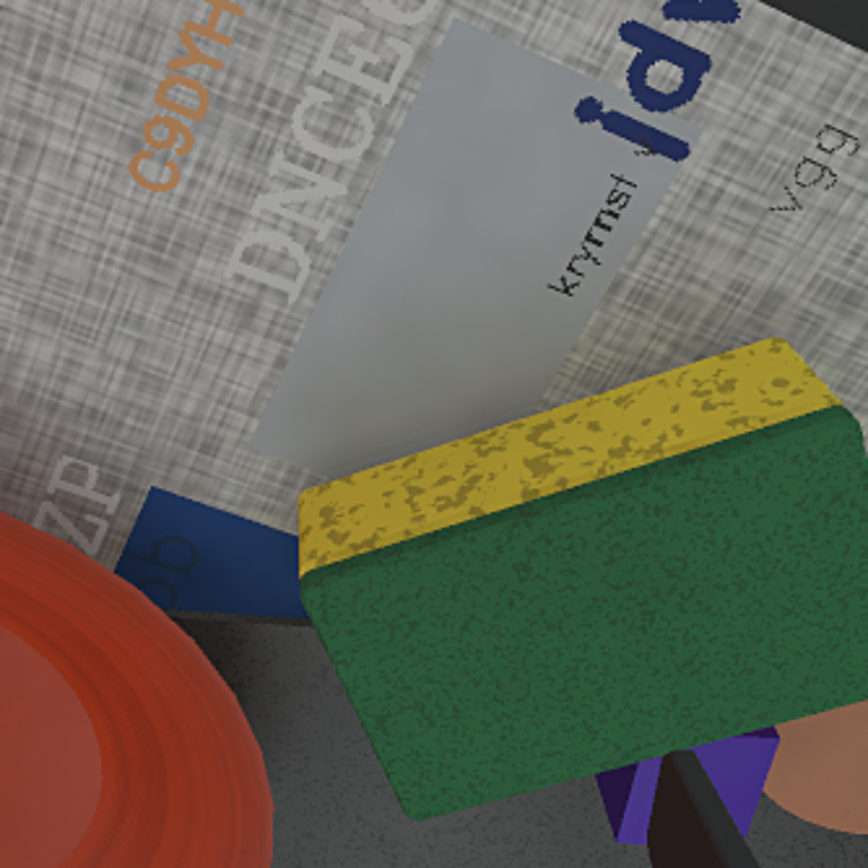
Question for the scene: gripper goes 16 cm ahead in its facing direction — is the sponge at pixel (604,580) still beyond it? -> no
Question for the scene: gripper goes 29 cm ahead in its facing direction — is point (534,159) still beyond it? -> no
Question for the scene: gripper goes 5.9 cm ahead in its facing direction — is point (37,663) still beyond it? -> yes
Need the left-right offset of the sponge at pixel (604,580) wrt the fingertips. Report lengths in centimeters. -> right by 6.4 cm
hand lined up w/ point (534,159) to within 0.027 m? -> no
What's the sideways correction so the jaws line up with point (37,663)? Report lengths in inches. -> left by 2.3 in
